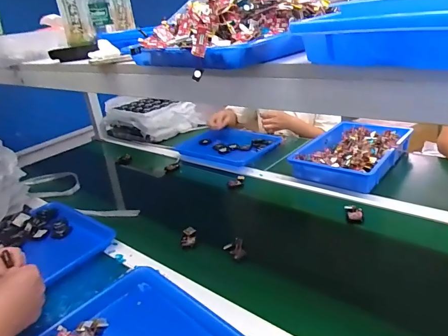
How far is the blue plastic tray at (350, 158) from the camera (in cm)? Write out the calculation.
Edges: (287, 161), (412, 131)
Real size ≈ 39.1 cm
Apparent size = sqrt((412 - 287)^2 + (161 - 131)^2) = 129 px
Focal length ≈ 350 px
Distance from the camera = focal length * real size / apparent size = 350 * 39.1 / 129 = 106.1 cm
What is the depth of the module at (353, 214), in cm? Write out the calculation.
Edges: (345, 214), (363, 214)
Real size ≈ 4.3 cm
Apparent size = 363 - 345 = 18 px
Distance from the camera = focal length * real size / apparent size = 350 * 4.3 / 18 = 83.6 cm
